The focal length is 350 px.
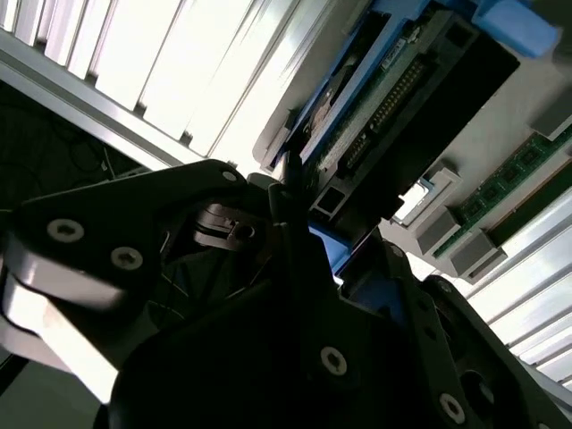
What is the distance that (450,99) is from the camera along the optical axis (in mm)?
93

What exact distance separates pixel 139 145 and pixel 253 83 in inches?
4.18

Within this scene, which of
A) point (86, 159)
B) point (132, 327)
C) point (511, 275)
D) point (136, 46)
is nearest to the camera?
point (132, 327)

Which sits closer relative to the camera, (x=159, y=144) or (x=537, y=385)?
(x=537, y=385)

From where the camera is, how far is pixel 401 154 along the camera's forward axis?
10.2 centimetres

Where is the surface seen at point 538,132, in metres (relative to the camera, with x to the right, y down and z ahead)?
(0.167, -0.052, 0.230)

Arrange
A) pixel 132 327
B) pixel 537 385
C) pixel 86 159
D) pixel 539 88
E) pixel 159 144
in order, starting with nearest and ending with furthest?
1. pixel 132 327
2. pixel 537 385
3. pixel 539 88
4. pixel 159 144
5. pixel 86 159

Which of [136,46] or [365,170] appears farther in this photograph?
[136,46]

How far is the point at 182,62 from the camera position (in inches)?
9.70

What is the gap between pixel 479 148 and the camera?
0.800 ft

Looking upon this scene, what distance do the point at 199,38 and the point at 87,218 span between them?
0.20 meters

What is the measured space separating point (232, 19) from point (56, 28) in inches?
4.94

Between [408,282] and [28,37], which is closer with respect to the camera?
[408,282]

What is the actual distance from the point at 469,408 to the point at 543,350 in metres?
0.36

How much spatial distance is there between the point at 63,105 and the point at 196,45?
11.7cm

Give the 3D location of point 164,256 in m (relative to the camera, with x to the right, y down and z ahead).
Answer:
(-0.032, 0.012, 0.094)

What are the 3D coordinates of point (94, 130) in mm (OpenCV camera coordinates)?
(-151, -65, 278)

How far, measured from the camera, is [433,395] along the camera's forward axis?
6.8 cm

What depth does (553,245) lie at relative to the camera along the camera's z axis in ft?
0.94

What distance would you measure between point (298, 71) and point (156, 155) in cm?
13.3

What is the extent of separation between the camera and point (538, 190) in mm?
253

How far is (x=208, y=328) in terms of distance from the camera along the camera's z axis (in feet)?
0.23

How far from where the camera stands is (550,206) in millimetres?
251
